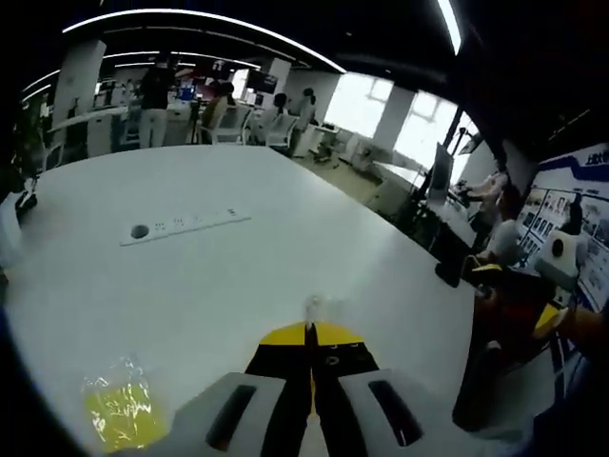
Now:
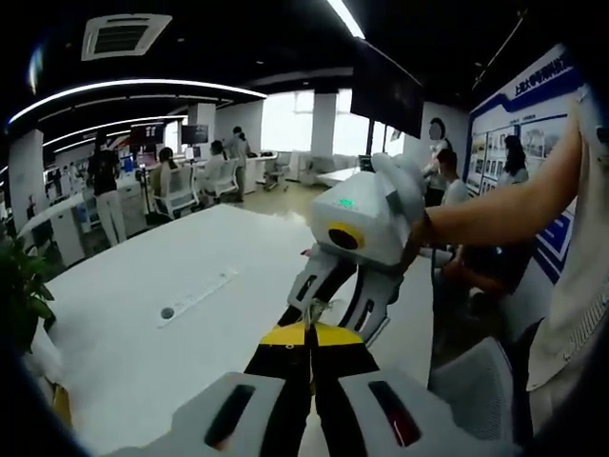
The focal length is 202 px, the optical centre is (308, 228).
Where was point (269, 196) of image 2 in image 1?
[317, 166]
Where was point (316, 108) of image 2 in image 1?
[390, 99]
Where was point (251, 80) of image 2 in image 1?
[335, 52]
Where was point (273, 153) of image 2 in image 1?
[335, 128]
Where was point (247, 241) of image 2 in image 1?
[280, 188]
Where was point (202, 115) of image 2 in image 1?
[275, 69]
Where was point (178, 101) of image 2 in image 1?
[255, 50]
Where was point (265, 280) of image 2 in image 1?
[282, 237]
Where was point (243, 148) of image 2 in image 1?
[308, 112]
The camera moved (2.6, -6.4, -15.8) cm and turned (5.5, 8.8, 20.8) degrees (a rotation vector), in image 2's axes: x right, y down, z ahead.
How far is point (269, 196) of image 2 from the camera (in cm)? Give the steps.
Match in image 1: (317, 166)
Lens distortion: small
Without the rotation = (317, 166) rotated by (-5.5, -8.8, -20.8) degrees = (268, 192)
Disparity in y = 192 - 196 = -4 px, too small to triangulate
Depth ≈ 429.2 cm
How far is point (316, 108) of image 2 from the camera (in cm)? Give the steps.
Match in image 1: (390, 99)
Lens distortion: too large to triangulate
Depth ≈ 473.5 cm
